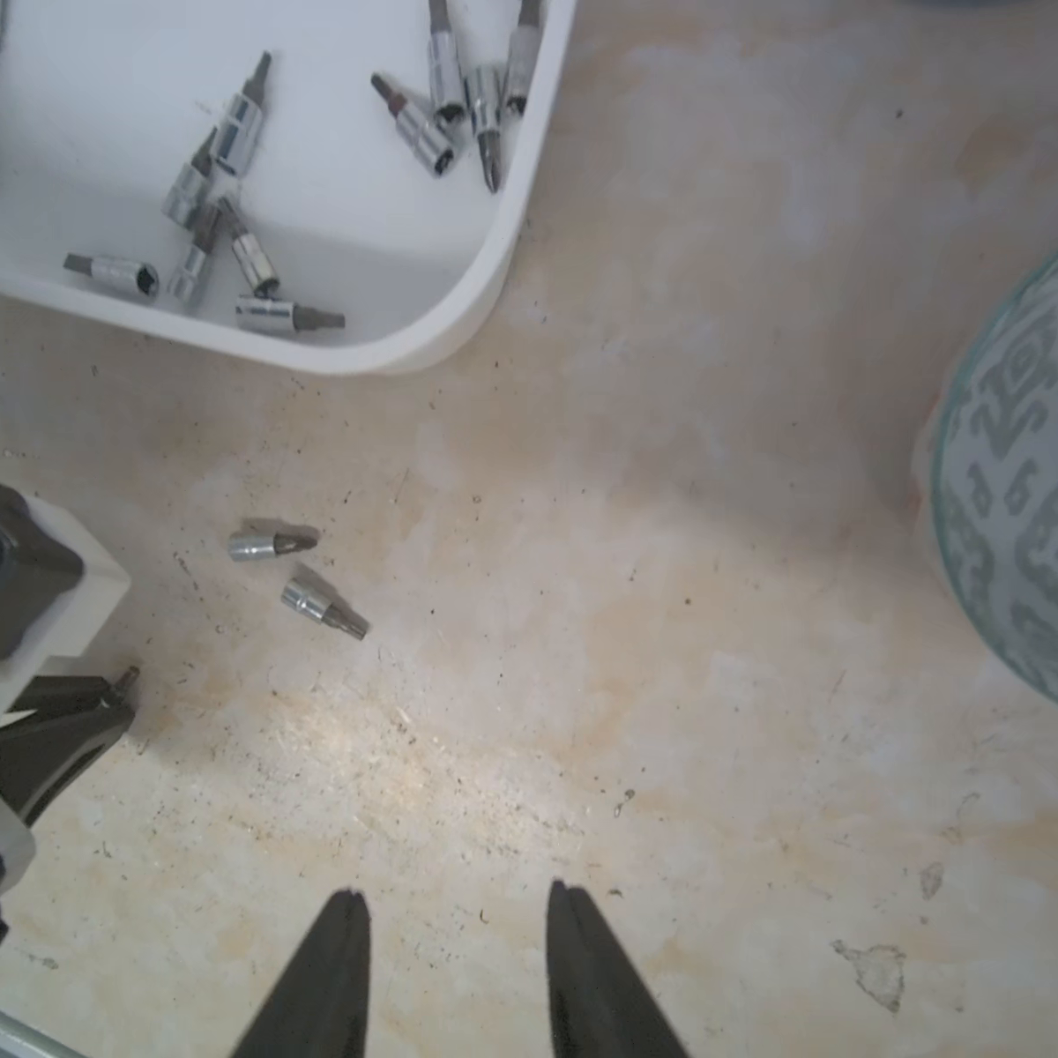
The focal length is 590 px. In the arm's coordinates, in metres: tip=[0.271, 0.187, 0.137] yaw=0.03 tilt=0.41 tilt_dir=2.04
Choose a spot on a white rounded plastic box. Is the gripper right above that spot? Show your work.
White rounded plastic box: at (115, 78)
Going straight down, the gripper lands at: (525, 667)
Gap right in the image ≈ -0.155 m
Gap up in the image ≈ 0.204 m
Image right, in the arm's axes = (cos(yaw), sin(yaw)) = (cos(0.03), sin(0.03)) = (1.000, 0.030)
Image up, in the arm's axes = (-sin(yaw), cos(yaw)) = (-0.030, 1.000)
Move = gap right × image right + gap up × image up = -0.155 × (1.000, 0.030) + 0.204 × (-0.030, 1.000) = (-0.161, 0.199) m
Goal = tip + move = (0.271, 0.187) + (-0.161, 0.199) = (0.110, 0.386) m
Distance to move = √((-0.161)² + 0.199²) = 0.256 m
Lined up (within 0.02 m)? 0.256 ≥ 0.02, so no
